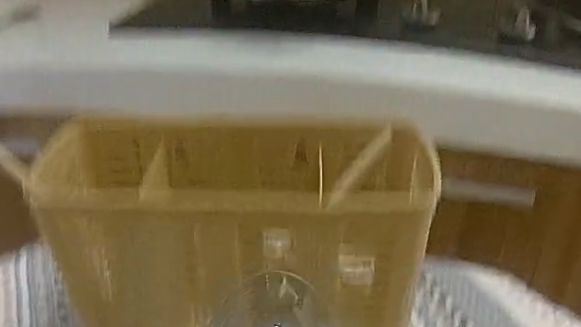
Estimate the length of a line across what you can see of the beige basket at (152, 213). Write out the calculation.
Real size ≈ 17.3 cm
Edges: (53, 251), (422, 259)
Apparent size = √((422 − 53)² + (259 − 251)²) = 369 px
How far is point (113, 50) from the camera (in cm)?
49.4
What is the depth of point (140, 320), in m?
0.29
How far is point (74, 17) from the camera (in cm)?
61.0
